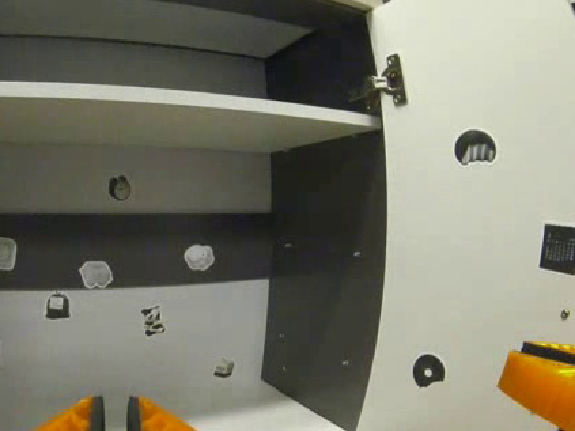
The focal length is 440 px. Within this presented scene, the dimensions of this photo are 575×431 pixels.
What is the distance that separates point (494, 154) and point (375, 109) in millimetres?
175

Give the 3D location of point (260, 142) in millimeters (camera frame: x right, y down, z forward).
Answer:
(-35, -115, 600)

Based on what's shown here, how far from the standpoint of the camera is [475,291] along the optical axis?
0.376 metres

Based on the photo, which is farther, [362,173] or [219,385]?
[219,385]

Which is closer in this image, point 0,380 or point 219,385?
point 0,380

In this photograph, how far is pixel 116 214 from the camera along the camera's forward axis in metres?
0.585

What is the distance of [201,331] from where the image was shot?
66.8cm

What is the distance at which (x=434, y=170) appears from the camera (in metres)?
0.424

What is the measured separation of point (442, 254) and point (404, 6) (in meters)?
0.298

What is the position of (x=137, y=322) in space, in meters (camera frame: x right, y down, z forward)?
(-0.217, 0.187, 0.608)

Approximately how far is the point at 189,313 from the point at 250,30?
0.487m

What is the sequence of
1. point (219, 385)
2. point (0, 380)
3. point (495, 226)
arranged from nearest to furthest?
point (495, 226), point (0, 380), point (219, 385)

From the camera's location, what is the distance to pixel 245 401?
62.9cm

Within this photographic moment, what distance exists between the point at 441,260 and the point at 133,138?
390 mm

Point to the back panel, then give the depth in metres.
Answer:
(97,313), 0.573 metres

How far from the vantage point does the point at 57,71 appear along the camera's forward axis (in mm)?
520

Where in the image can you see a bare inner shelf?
(136, 113)

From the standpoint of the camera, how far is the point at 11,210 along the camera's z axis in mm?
500

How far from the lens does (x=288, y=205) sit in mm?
672
